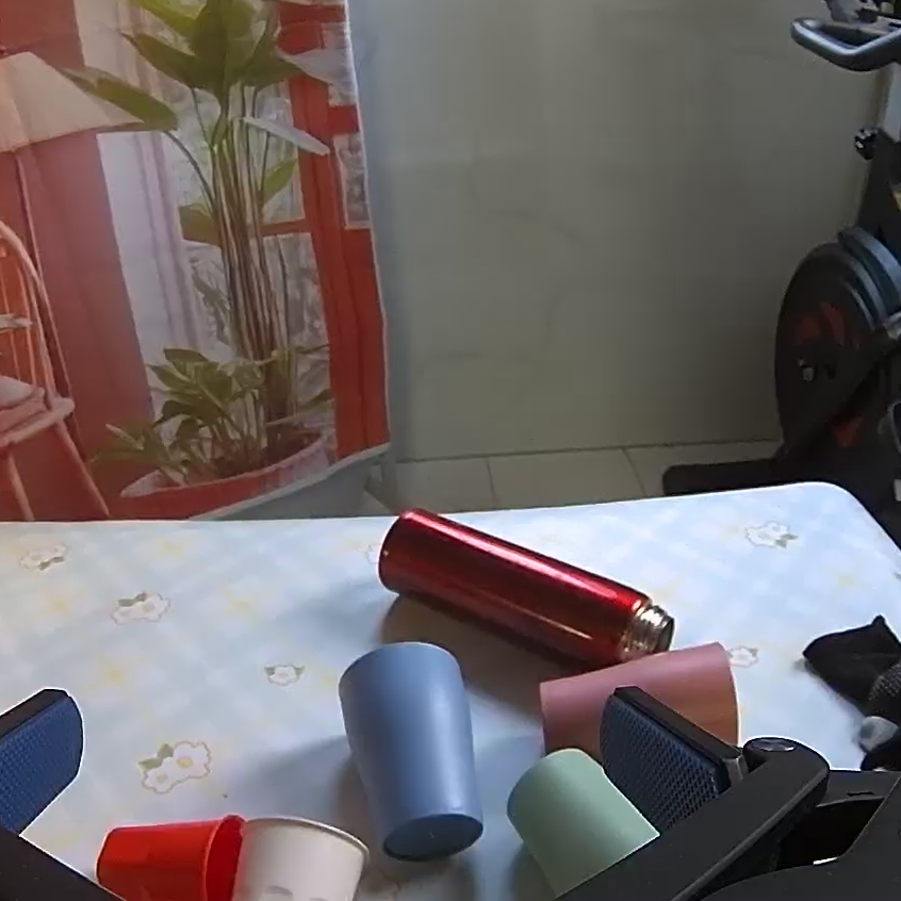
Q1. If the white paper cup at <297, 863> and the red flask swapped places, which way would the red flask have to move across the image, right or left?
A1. Left.

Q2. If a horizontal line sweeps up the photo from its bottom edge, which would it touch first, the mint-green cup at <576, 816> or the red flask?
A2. The mint-green cup.

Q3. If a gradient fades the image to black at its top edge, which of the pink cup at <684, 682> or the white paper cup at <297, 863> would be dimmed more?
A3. The pink cup.

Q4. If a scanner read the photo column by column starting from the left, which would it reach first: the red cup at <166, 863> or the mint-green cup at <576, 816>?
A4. The red cup.

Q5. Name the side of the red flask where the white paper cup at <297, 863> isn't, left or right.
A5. Right.

